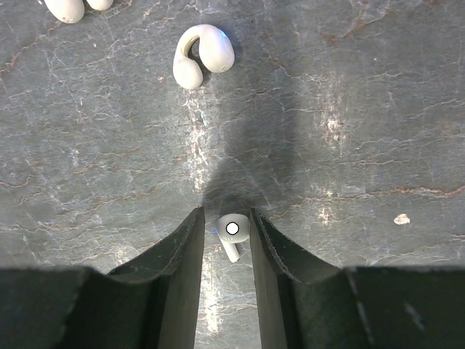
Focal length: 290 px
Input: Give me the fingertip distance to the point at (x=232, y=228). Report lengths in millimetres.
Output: 9 millimeters
